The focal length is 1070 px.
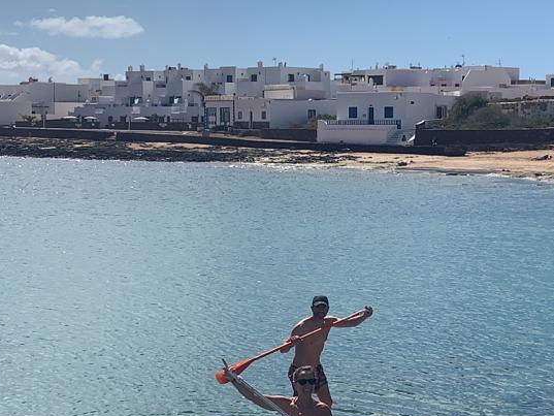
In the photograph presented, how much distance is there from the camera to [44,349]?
25.7 metres

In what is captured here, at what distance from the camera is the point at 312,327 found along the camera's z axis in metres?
12.4

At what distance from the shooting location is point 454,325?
27170mm

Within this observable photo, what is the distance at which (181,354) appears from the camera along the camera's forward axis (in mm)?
24453

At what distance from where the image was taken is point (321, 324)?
40.6ft

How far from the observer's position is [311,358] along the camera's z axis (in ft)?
39.7

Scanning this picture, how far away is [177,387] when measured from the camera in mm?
21492

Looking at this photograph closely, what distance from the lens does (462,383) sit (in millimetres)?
21241
